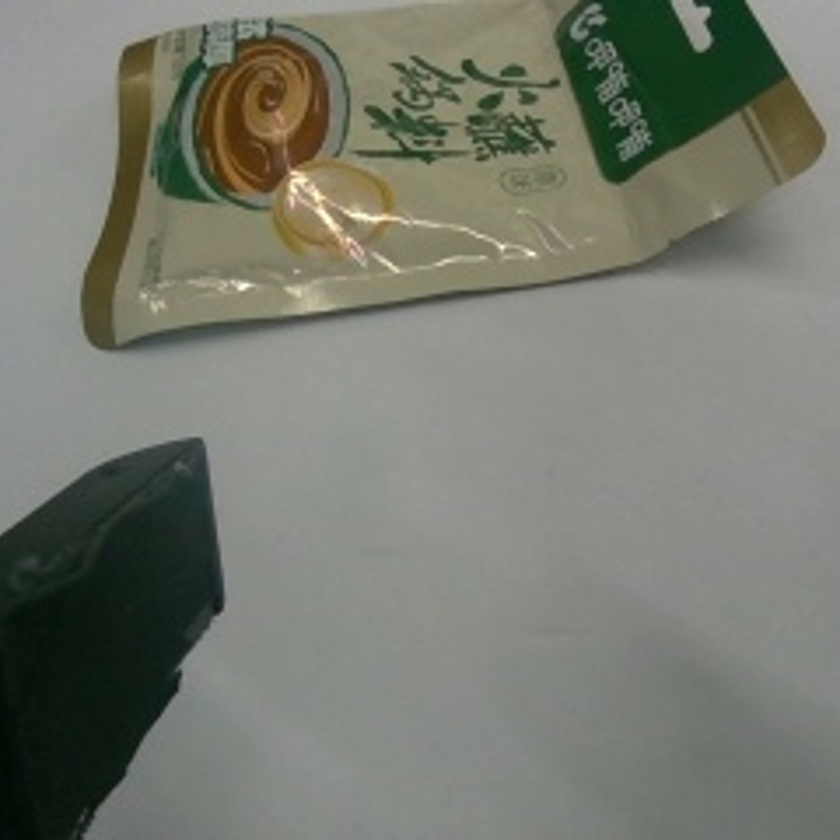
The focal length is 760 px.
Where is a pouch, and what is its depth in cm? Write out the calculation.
Pixel: (449, 148)
Edge pixels: (112, 191), (798, 91)
Apparent size = √((798 − 112)² + (191 − 91)²) = 693 px
Physical size ≈ 17.9 cm
Distance from the camera = focal length × physical size / apparent size = 760 × 17.9 / 693 = 19.6 cm
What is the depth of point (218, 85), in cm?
20.9
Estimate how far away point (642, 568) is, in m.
0.147
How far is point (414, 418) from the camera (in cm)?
16.8
